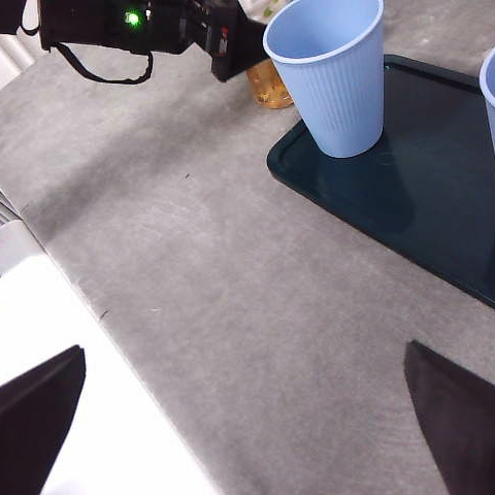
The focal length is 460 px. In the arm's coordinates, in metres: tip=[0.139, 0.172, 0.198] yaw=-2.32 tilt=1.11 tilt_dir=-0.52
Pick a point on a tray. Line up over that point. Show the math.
Tray: at (422, 217)
Spot straight below the gripper: below the picture
Error right in the picture ~ 0.061 m
Error up in the picture ~ 0.172 m
Picture right, in the arm's axes = (cos(yaw), sin(yaw)) = (cos(-2.32), sin(-2.32)) = (-0.681, -0.732)
Picture up, in the arm's axes = (-sin(yaw), cos(yaw)) = (0.732, -0.681)
Move = error right * picture right + error up * picture up = 0.061 * (-0.681, -0.732) + 0.172 * (0.732, -0.681) = (0.084, -0.162) m
Goal = tip + move = (0.139, 0.172) + (0.084, -0.162) = (0.223, 0.010) m
Distance to move = sqrt(0.084**2 + (-0.162)**2) = 0.182 m
Lined up already (within 0.02 m)? 0.182 >= 0.02, so no
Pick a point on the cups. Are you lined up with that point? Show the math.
Cups: at (331, 77)
Spot straight below the gripper: below the picture
Error right in the picture ~ 0.028 m
Error up in the picture ~ 0.231 m
Picture right, in the arm's axes = (cos(yaw), sin(yaw)) = (cos(-2.32), sin(-2.32)) = (-0.681, -0.732)
Picture up, in the arm's axes = (-sin(yaw), cos(yaw)) = (0.732, -0.681)
Move = error right * picture right + error up * picture up = 0.028 * (-0.681, -0.732) + 0.231 * (0.732, -0.681) = (0.150, -0.178) m
Goal = tip + move = (0.139, 0.172) + (0.150, -0.178) = (0.289, -0.006) m
Distance to move = sqrt(0.150**2 + (-0.178)**2) = 0.233 m
Lined up (within 0.02 m)? 0.233 >= 0.02, so no
